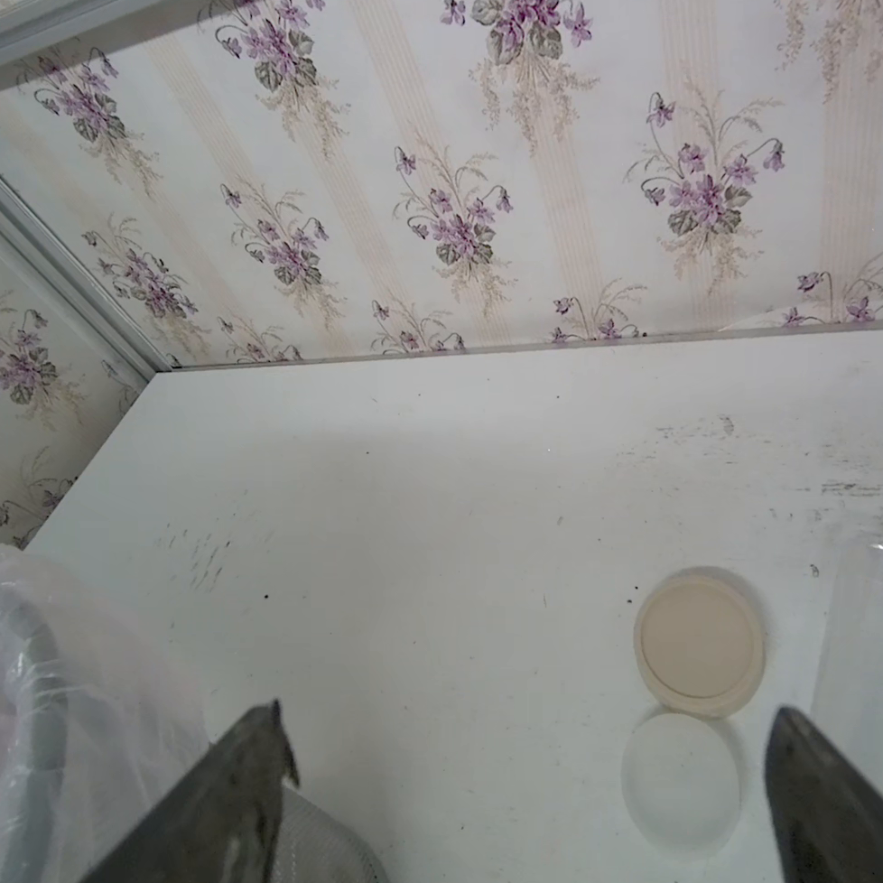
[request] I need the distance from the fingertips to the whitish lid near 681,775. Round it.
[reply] ~32 cm
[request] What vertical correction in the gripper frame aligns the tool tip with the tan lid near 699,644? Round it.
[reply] Down: 22 cm
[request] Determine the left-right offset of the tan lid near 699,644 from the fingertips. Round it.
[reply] Right: 11 cm
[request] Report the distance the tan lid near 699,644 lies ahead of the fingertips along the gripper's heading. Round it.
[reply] ~22 cm
